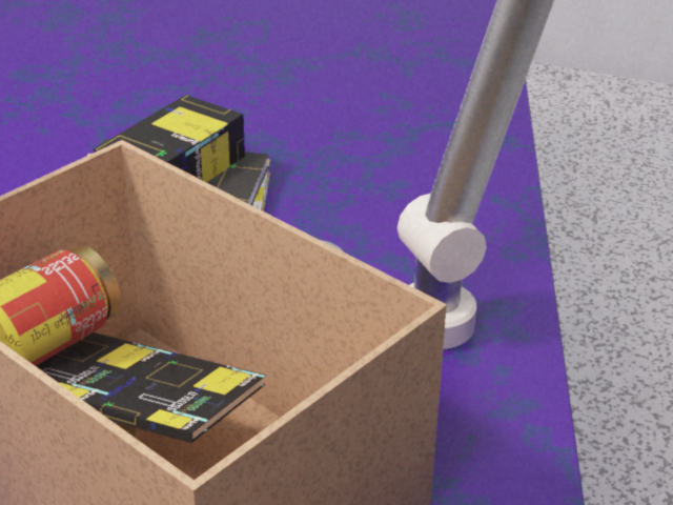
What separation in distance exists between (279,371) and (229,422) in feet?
0.24

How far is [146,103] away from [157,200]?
0.58m

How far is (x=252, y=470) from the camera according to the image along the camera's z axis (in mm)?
769

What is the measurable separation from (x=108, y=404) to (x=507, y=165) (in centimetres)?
72.6

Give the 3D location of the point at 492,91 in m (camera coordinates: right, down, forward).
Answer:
(0.142, -0.147, 1.063)

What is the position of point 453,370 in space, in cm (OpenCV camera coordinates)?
(11.6, 11.8, 116.3)

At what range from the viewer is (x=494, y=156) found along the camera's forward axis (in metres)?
1.10

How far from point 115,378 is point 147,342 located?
0.20 metres

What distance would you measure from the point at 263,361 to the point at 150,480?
0.33m

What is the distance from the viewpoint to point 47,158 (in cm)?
150.3

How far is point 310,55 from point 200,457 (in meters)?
0.87

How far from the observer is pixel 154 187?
1.08 m

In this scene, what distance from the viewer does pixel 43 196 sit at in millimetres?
1038

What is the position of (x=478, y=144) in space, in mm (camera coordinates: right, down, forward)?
(132, -100, 1086)

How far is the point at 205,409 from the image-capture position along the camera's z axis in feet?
3.10

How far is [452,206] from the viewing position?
1.12 meters

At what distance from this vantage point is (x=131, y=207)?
44.10 inches

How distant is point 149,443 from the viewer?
1.07m
